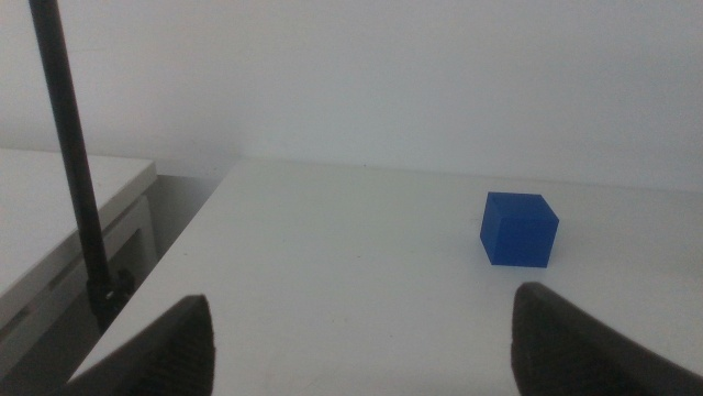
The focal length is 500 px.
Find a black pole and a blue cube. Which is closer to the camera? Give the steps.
Black pole: at (105, 296), depth ≈ 48.7 cm
Blue cube: at (521, 220), depth ≈ 44.0 cm
Comparison: 44.0 < 48.7
Closer: blue cube
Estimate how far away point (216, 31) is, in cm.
59.4
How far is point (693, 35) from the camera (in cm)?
54.9
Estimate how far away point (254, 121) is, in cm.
64.7
